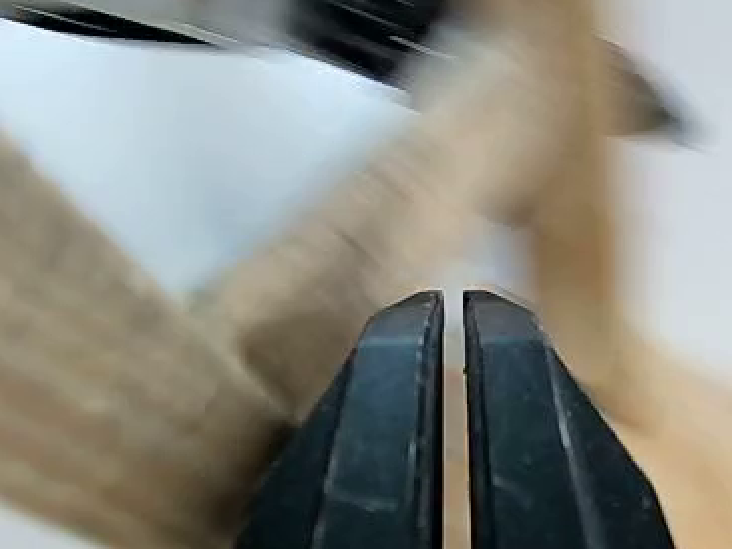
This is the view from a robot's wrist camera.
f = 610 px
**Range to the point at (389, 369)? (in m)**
0.069 metres.

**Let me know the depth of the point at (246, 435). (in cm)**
7.8 centimetres.

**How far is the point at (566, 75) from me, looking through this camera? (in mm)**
134 millimetres.

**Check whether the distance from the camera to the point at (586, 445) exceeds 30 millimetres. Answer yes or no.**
Yes.

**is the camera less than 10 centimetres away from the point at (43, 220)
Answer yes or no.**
Yes.

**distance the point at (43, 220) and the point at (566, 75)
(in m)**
0.107 metres.

